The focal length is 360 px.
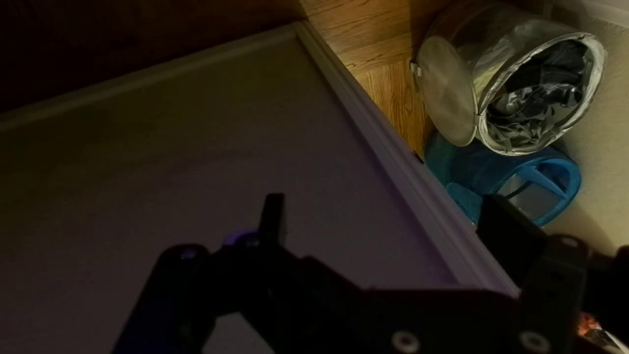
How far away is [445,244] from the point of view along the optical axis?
474 millimetres

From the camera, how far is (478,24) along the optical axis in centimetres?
129.6

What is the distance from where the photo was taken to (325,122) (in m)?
0.80

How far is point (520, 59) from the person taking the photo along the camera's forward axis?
44.95 inches

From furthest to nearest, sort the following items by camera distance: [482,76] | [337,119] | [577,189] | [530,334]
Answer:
[577,189] → [482,76] → [337,119] → [530,334]

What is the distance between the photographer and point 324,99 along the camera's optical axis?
89.0 centimetres

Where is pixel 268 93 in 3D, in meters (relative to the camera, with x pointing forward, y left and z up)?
(0.979, 0.132, 0.229)

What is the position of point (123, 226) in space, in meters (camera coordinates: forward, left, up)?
(0.672, 0.361, -0.090)

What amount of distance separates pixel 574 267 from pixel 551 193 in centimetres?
190.3

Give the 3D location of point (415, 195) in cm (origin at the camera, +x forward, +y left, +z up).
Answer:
(55.2, -15.1, -2.7)

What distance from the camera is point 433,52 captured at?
1.42 meters

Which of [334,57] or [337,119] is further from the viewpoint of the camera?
[334,57]

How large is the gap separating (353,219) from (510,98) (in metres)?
1.01

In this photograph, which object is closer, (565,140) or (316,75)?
(316,75)

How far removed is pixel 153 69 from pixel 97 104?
223 millimetres

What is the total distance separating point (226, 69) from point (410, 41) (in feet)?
2.68

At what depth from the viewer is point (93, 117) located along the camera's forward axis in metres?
1.10

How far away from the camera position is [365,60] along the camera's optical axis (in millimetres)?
1549

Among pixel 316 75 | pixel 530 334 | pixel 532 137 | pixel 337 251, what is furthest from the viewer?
pixel 532 137

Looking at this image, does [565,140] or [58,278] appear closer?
[58,278]

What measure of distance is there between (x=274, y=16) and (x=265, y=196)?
3.127 feet

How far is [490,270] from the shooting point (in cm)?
43.4

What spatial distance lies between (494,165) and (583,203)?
47.2 centimetres
